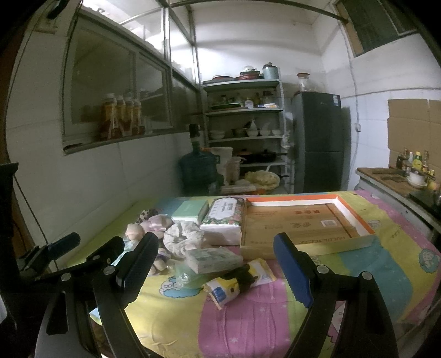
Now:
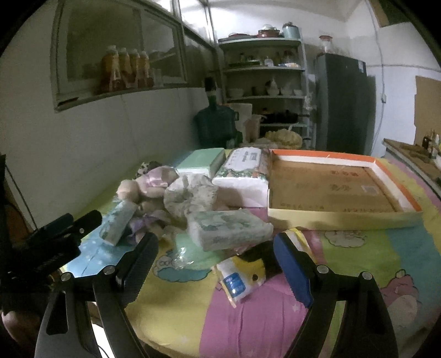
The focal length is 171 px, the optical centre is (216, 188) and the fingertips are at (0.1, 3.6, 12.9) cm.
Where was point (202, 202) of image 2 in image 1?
[194, 242]
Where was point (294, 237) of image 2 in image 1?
[259, 265]
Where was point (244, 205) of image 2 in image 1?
[223, 243]
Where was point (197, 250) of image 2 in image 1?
[192, 274]
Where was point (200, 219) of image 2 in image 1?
[194, 254]
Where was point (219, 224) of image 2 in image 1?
[206, 256]
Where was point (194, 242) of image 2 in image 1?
[190, 268]
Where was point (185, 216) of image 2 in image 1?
[182, 252]
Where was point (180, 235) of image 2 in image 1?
[180, 265]
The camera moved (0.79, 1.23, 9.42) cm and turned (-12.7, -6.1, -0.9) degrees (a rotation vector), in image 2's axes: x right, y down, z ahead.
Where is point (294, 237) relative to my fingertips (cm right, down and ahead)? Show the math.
Same point in image 1: (259, 265)
Lens distortion: too large to triangulate
Depth by eye ≈ 16.7 cm
Right of the camera ≈ 8.5 cm
Down from the camera ≈ 5.3 cm
From the fingertips = (right, down, depth) - fingertips = (8.5, 5.3, 16.7) - (0.1, 3.6, 12.9) = (8.4, 1.7, 3.8) cm
Between the fingers? no
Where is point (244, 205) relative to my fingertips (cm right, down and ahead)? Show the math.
Same point in image 1: (223, 243)
Lens distortion: small
Without the rotation = (223, 243) rotated by (12.7, 6.1, 0.9) degrees = (240, 204)
Shift in x = 240 - 244 = -4 px, too small to triangulate
Depth by eye ≈ 25.9 cm
Right of the camera = (x - centre x) * depth / focal length = (244 - 216) * 25.9 / 171 = 4.2 cm
Down from the camera = (y - centre y) * depth / focal length = (205 - 188) * 25.9 / 171 = 2.6 cm
From the fingertips = (right, down, depth) - fingertips = (4.2, 2.6, 25.9) - (0.1, 3.6, 12.9) = (4.1, -1.0, 13.0) cm
Between the fingers? no
